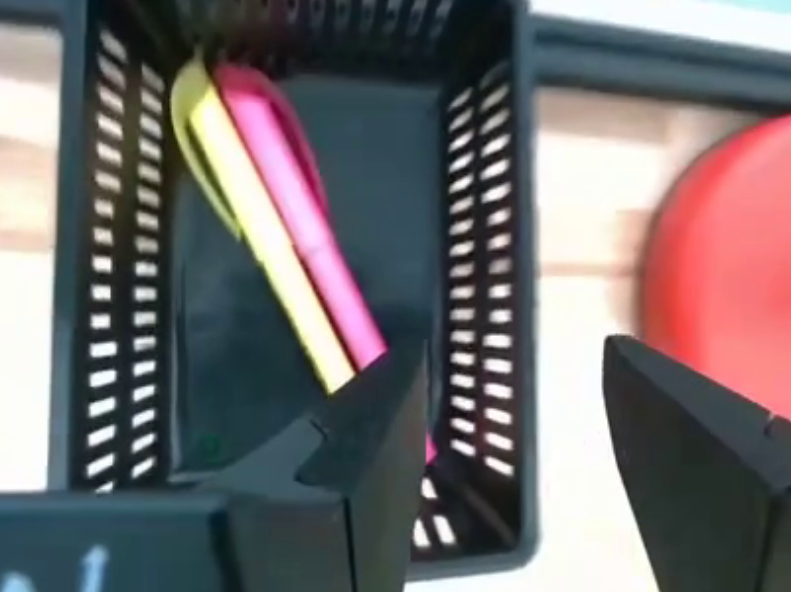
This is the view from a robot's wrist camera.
To line the gripper up with the yellow marker near column 253, row 222, it needs to move 7.3 centimetres left.
I need to move sideways to line up with the pink marker near column 310, row 222, and the move is 5.6 centimetres left.
The remaining forward travel before the fingers are even with the pink marker near column 310, row 222 is 8.8 centimetres.
